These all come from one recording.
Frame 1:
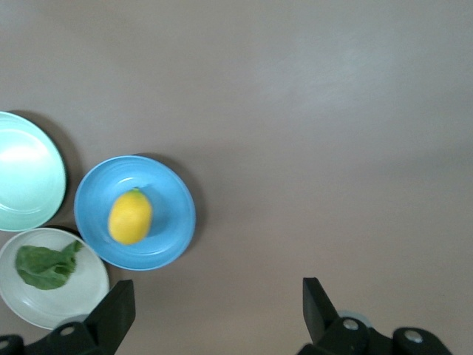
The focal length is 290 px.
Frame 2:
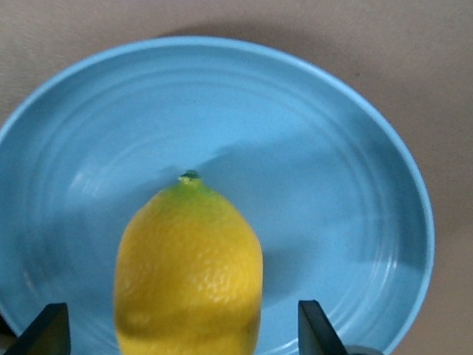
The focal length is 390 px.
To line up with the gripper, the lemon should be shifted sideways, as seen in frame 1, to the right.
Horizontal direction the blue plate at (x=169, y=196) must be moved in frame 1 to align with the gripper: right.
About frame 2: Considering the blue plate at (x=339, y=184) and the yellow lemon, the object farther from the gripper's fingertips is the blue plate.
